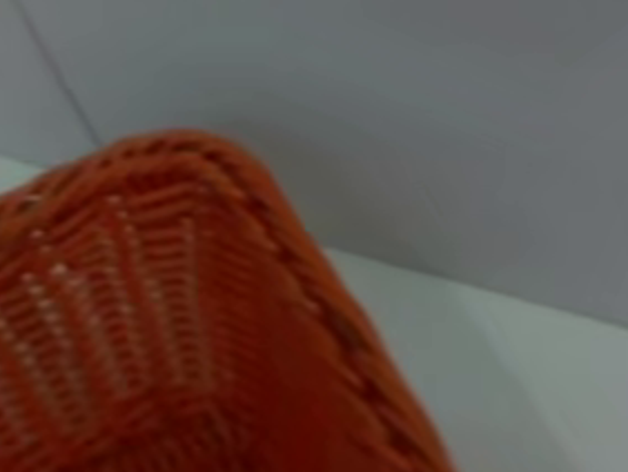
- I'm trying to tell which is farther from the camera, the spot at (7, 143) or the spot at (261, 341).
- The spot at (7, 143)
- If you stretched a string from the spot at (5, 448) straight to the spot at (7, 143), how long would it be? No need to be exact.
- Roughly 14 cm
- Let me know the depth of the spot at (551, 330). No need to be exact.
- Roughly 43 cm
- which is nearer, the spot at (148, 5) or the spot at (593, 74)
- The spot at (593, 74)
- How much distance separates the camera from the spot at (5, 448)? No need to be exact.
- Roughly 44 cm
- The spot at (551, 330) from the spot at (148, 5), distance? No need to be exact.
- Roughly 16 cm
